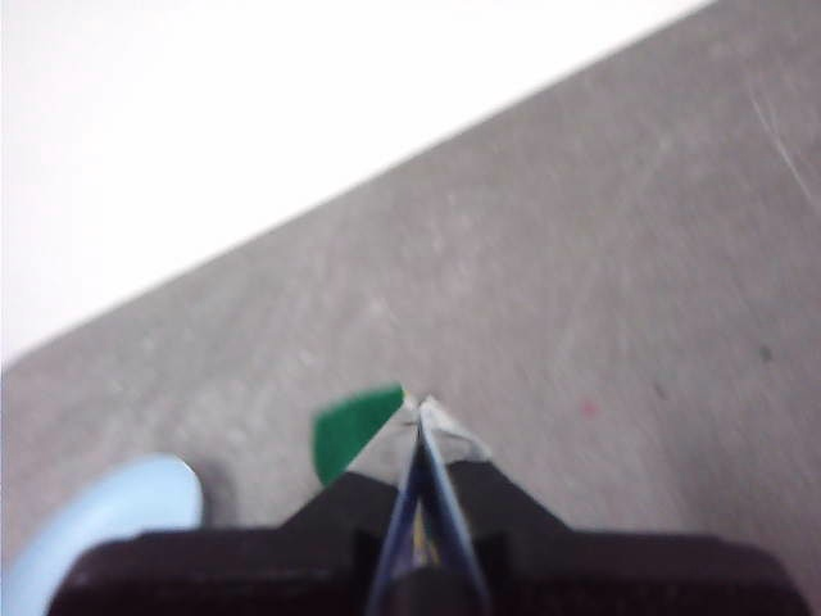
1. Shift the hand to face the cloth at [353, 430]: how much over and up or down, in millimetres? Reply in plain English.
The move is 40 mm to the left and 122 mm down.
